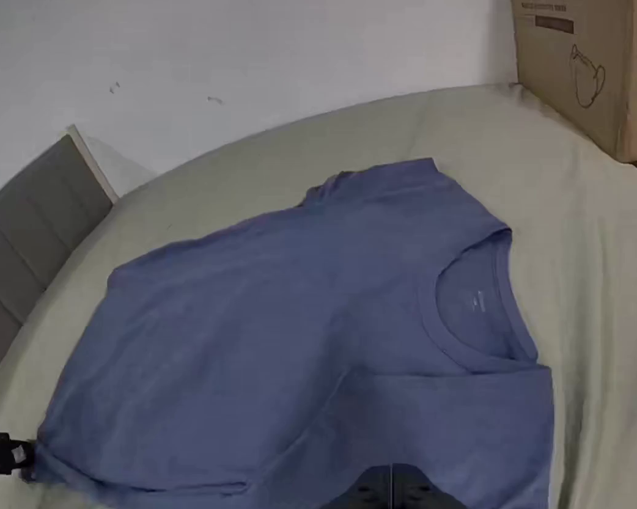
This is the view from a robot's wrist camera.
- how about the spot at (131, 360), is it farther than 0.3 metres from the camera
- yes
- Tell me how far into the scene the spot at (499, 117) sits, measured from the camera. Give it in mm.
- 662 millimetres
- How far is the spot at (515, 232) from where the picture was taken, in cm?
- 35.9 centimetres
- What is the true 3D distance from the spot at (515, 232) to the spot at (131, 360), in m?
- 0.524 metres
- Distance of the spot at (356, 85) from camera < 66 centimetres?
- no
